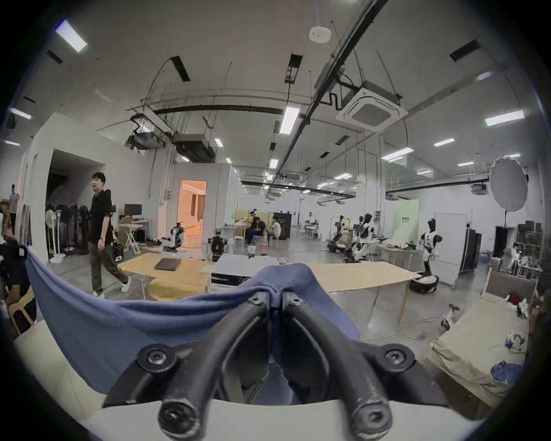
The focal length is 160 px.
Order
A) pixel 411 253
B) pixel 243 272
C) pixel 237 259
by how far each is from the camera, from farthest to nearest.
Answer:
pixel 411 253 → pixel 237 259 → pixel 243 272

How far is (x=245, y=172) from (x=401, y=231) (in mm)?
7284

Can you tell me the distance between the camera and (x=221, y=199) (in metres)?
5.89

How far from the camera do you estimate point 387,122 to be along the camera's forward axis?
2233 mm

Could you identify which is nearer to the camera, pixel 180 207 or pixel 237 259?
pixel 237 259

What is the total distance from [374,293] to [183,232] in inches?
163.67

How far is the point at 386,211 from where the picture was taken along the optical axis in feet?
18.25

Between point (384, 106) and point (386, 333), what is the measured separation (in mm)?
3339

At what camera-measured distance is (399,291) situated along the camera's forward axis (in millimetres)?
2512

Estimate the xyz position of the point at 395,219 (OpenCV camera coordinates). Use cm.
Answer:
(373.1, -4.3, 418.4)

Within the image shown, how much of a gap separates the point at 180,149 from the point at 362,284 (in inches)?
226.29

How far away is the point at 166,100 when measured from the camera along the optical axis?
2.94 m

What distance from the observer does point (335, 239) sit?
624.4cm

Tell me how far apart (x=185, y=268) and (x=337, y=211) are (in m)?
6.72

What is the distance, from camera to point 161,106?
3072 mm

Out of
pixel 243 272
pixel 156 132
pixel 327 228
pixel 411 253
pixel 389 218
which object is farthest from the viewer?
pixel 327 228

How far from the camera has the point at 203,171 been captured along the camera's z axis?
5726mm

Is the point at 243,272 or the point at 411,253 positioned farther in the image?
the point at 411,253

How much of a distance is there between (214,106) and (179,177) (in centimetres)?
366.4

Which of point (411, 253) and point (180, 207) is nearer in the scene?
point (411, 253)

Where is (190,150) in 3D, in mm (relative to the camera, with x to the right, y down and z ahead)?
(-2763, -2267, 4547)

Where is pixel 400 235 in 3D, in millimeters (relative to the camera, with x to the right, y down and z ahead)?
(3630, 434, 3813)

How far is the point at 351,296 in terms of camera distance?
2.56m
